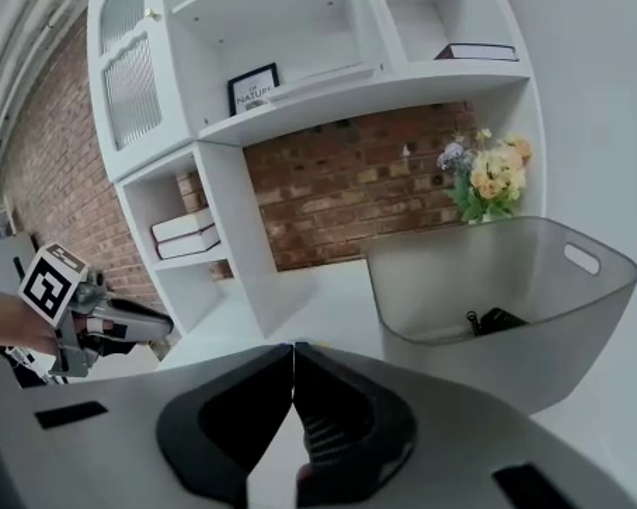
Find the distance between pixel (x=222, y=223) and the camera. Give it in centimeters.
41.7 cm

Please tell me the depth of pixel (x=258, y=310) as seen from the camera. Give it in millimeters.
530 mm

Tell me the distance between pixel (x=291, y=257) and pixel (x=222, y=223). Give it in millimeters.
377 mm

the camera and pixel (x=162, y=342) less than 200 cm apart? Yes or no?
Yes

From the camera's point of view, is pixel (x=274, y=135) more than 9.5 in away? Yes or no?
Yes

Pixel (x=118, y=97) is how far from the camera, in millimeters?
298 mm

